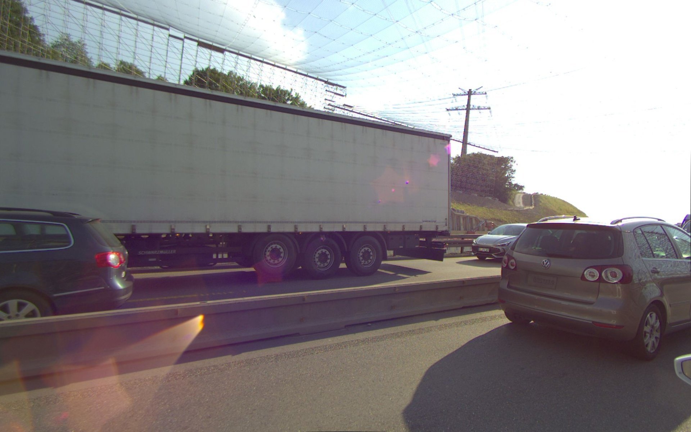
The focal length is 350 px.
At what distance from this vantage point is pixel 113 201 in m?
6.52

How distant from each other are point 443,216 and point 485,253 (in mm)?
6836

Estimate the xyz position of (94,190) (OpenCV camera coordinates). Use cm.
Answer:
(-456, -48, 638)

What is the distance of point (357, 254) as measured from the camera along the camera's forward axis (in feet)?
31.1

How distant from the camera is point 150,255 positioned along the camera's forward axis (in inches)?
180

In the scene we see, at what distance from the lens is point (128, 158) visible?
6.65m

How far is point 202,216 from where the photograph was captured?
7370 millimetres

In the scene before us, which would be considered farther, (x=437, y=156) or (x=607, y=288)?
(x=437, y=156)

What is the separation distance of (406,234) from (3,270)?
325 inches

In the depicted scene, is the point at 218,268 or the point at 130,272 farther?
the point at 218,268

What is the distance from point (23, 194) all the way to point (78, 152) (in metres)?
1.04

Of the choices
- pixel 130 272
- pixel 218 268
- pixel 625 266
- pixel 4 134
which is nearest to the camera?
pixel 625 266

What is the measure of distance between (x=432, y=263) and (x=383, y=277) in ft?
11.4

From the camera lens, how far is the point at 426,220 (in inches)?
418

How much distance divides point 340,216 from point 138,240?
17.1 ft

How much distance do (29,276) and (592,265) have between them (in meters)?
5.94

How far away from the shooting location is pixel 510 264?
154 inches

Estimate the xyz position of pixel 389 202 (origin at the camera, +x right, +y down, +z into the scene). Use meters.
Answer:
(1.14, -0.44, 9.89)

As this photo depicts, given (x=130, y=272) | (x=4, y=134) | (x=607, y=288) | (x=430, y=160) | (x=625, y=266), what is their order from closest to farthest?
1. (x=607, y=288)
2. (x=625, y=266)
3. (x=130, y=272)
4. (x=4, y=134)
5. (x=430, y=160)

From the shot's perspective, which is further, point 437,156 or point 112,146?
point 437,156

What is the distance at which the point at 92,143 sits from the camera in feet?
20.9

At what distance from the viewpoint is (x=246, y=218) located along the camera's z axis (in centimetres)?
783

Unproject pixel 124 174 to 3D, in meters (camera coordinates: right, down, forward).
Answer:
(-4.17, -0.79, 6.61)
